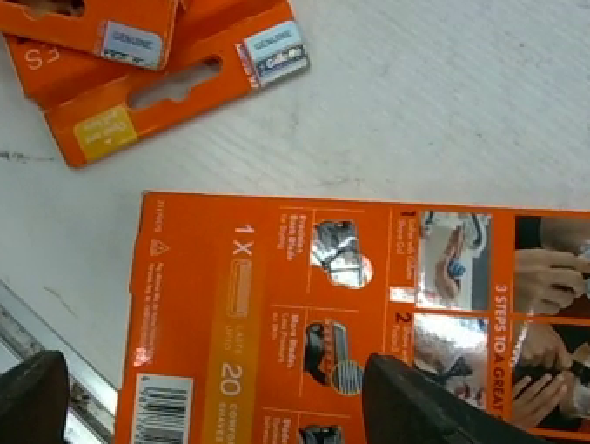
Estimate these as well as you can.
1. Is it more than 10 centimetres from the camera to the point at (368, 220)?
Yep
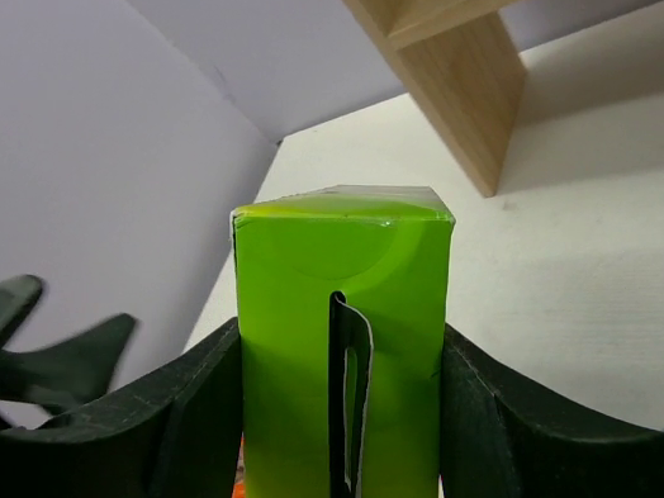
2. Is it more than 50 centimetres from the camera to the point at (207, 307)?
Yep
